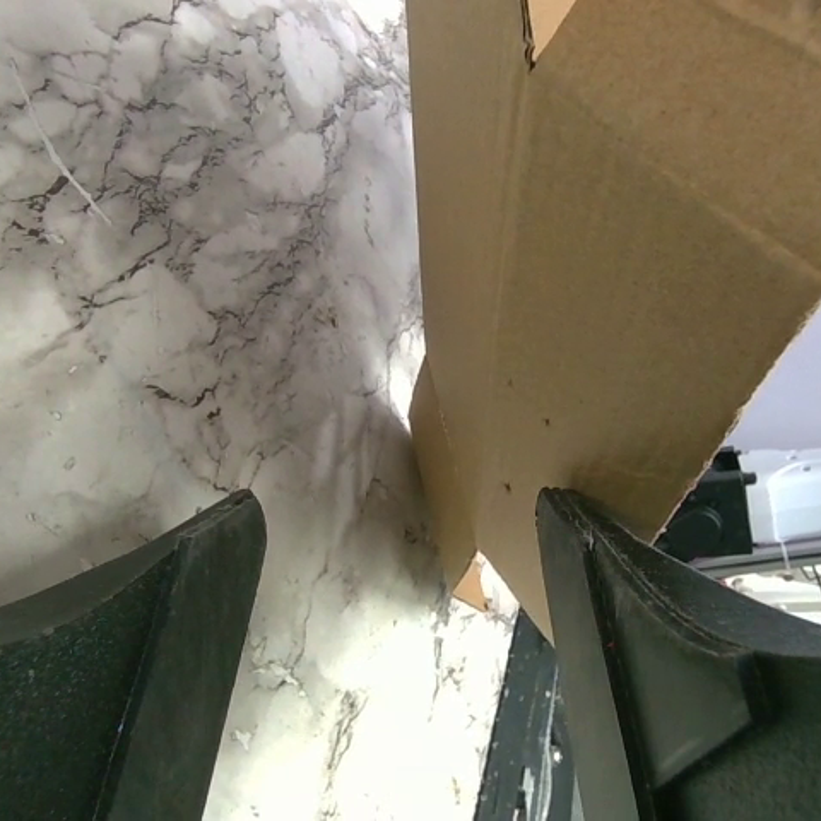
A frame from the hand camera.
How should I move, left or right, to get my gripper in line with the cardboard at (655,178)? Looks like right.
